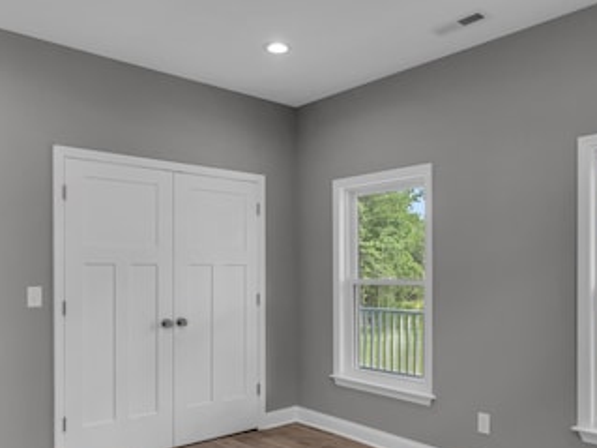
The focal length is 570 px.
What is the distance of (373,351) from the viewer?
4246 millimetres

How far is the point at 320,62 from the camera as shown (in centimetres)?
390

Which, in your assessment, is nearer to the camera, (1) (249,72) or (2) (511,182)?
(2) (511,182)

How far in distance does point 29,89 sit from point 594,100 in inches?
126

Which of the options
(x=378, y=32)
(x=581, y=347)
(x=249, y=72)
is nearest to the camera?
(x=581, y=347)

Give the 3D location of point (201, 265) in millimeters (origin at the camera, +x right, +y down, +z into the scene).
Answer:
(-713, 316, 4222)

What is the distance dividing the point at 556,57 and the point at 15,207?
10.4 feet

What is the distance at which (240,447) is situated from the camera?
402 cm

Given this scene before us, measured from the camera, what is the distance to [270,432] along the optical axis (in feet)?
14.4

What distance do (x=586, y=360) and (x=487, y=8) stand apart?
1.91 m

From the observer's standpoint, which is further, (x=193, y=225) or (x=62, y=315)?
(x=193, y=225)

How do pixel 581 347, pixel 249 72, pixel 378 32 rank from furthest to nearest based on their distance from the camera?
pixel 249 72, pixel 378 32, pixel 581 347

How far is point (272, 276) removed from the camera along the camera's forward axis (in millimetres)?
4660

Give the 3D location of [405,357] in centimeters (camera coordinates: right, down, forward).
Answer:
(77, 96, 399)

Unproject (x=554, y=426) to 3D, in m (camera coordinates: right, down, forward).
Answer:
(1.40, 1.10, 2.95)

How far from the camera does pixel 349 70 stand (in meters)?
4.03

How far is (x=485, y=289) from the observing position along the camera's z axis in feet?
11.0

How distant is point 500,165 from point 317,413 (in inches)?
96.5

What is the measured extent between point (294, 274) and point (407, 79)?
182 cm

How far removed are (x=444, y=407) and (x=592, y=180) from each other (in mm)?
1639

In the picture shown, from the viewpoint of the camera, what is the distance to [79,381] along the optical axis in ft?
11.7

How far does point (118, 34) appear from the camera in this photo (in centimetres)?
352

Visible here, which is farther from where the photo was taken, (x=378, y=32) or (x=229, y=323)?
(x=229, y=323)
